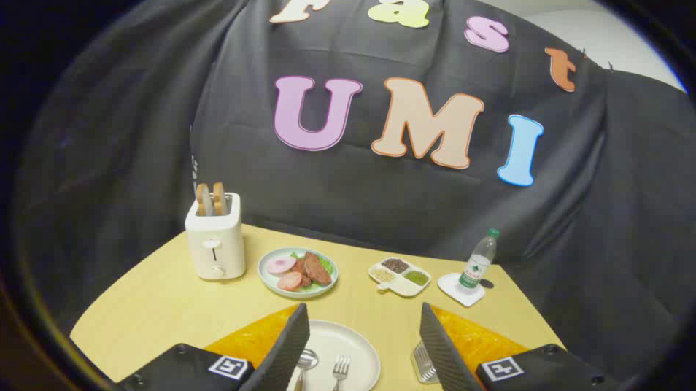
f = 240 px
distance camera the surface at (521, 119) 697 millimetres.
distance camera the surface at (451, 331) 94 millimetres.
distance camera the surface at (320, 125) 790 millimetres.
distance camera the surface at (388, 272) 644 millimetres.
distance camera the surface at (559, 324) 533 millimetres.
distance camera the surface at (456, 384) 57 millimetres.
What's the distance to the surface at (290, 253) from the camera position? 655 millimetres.
